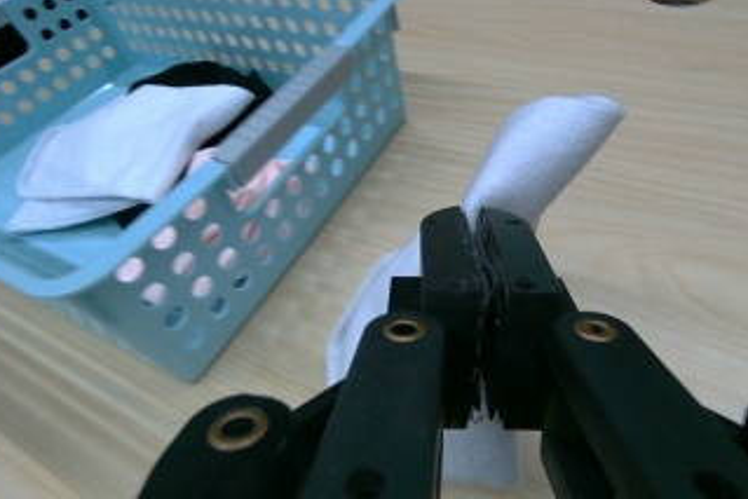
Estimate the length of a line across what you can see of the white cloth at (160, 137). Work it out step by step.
Real span: about 14.9 cm
Endpoints: (22, 203), (251, 95)
Span in the image = sqrt((251 - 22)^2 + (203 - 95)^2) = 253 px
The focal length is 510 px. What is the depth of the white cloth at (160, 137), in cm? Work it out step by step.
Distance = focal length * real span / span in the image = 510 * 14.9 / 253 = 30.0 cm
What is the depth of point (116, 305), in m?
0.166
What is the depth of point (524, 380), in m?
0.077
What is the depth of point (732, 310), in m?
0.200
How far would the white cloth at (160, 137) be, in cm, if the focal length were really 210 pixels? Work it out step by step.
Distance = focal length * real span / span in the image = 210 * 14.9 / 253 = 12.4 cm
